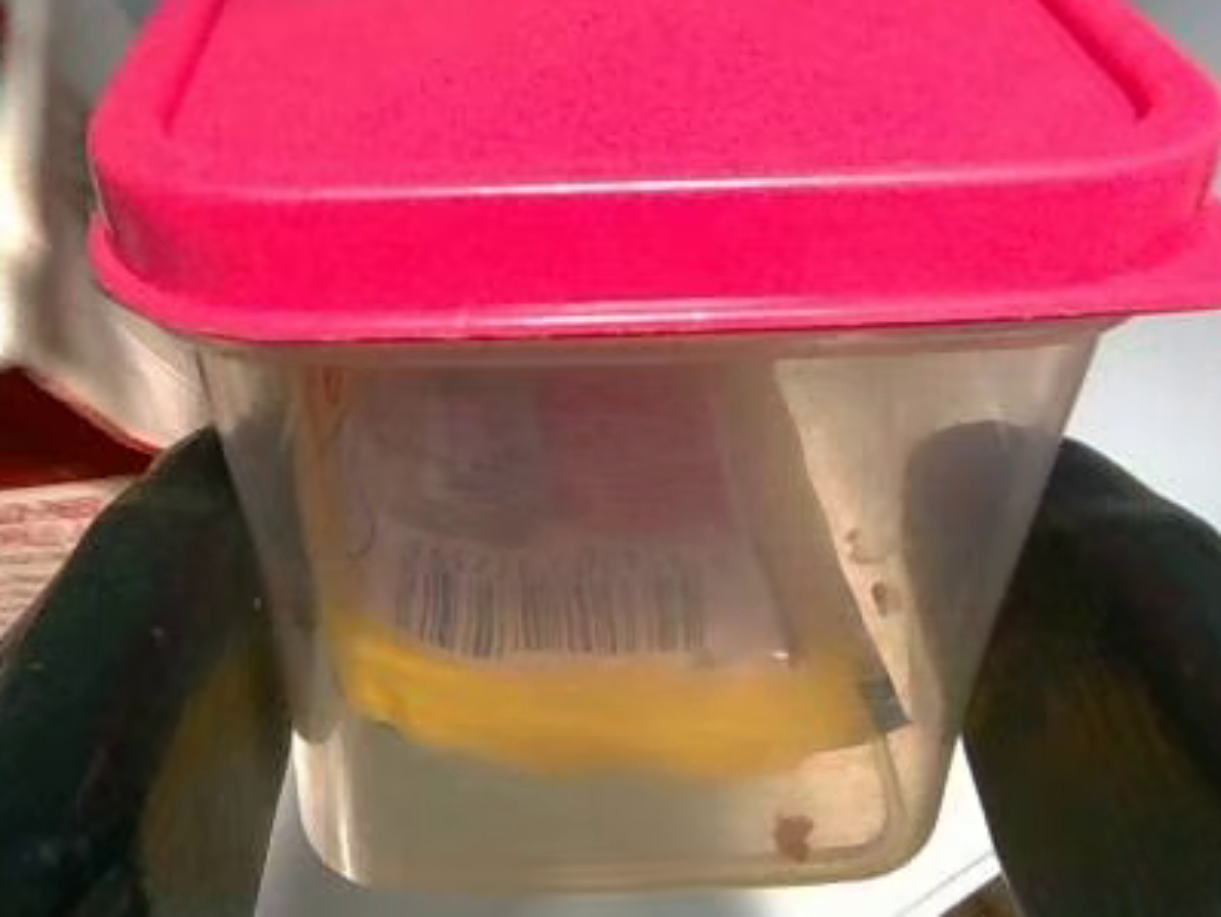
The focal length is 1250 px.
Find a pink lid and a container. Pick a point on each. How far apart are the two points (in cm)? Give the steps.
Pink lid: at (664, 62), depth ≈ 7.4 cm
Container: at (636, 200), depth ≈ 6.1 cm
Difference across the image ≈ 1.0 cm
Depth difference = 7.4 - 6.1 = 1.3 cm
Straight-line distance = √(difference across the image² + depth difference²) = √(1.0² + 1.3²) = 1.6 cm
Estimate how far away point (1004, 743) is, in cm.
8.6
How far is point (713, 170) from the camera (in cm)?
6.2
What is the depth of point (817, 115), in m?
0.067
